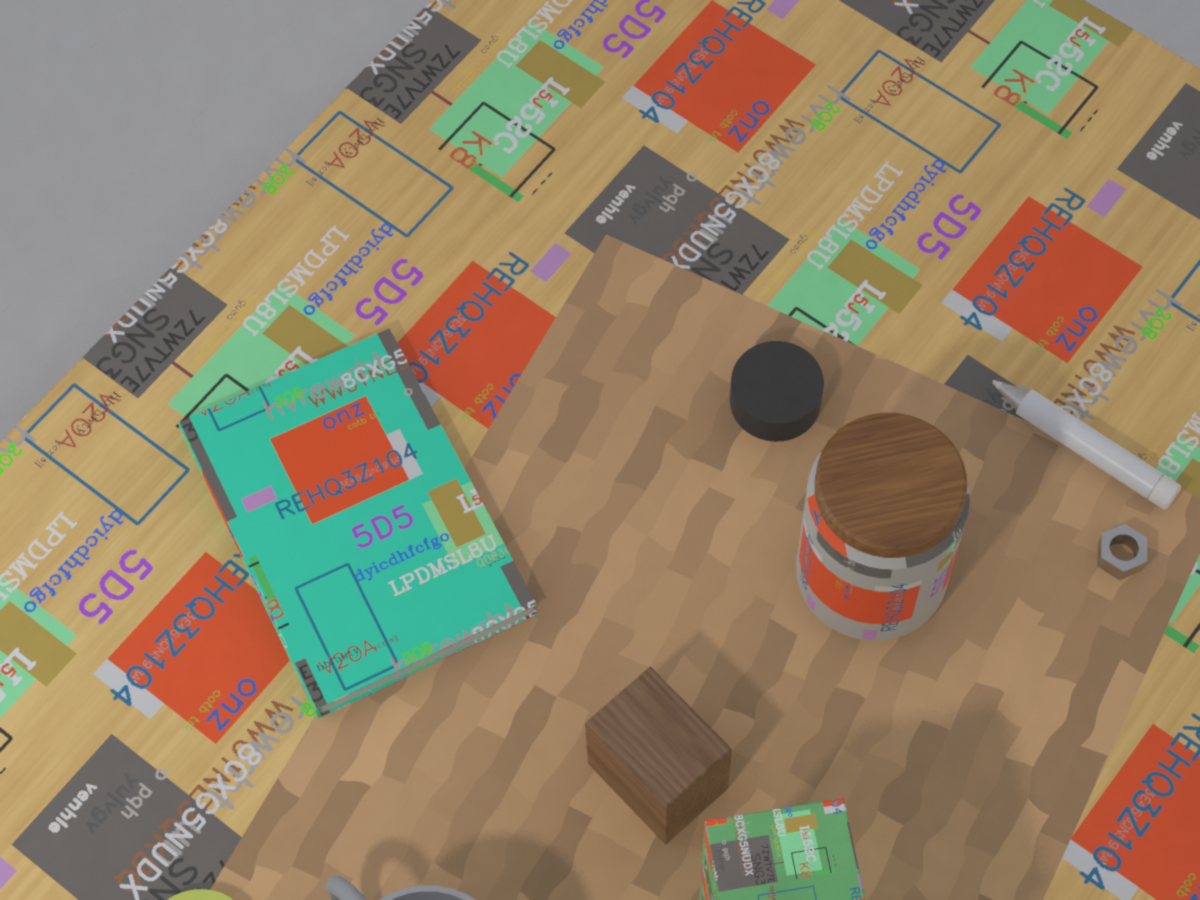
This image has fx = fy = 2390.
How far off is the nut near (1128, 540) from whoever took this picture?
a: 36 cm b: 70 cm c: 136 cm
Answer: c
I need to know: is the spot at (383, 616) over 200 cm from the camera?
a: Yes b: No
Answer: b
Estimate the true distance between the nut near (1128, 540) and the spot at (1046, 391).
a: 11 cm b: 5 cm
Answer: a
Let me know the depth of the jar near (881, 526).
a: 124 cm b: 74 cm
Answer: a
